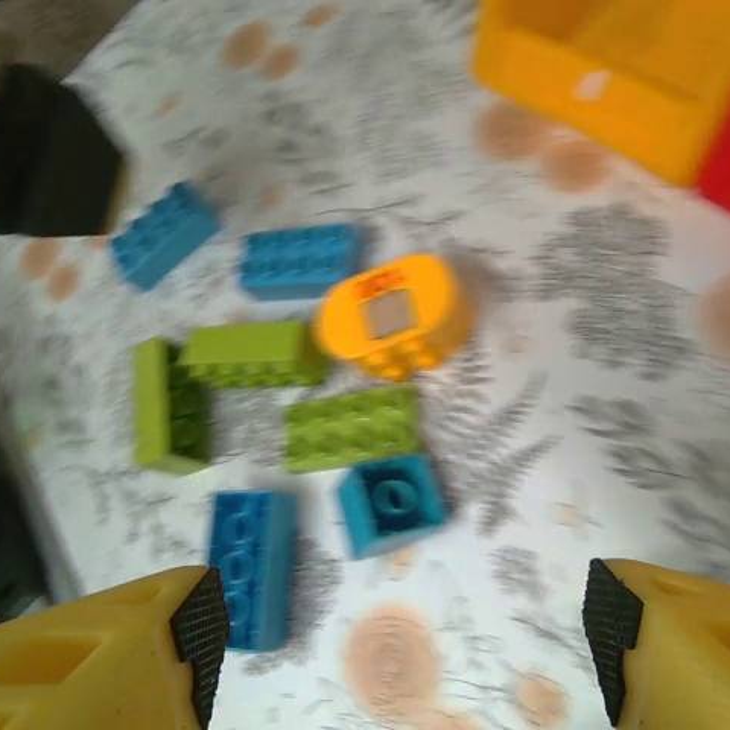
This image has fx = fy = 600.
**Question:** I'm wondering whether the blue lego at [172, 228] is less wide than 0.85 inches.
(A) Yes (B) No
**Answer:** B

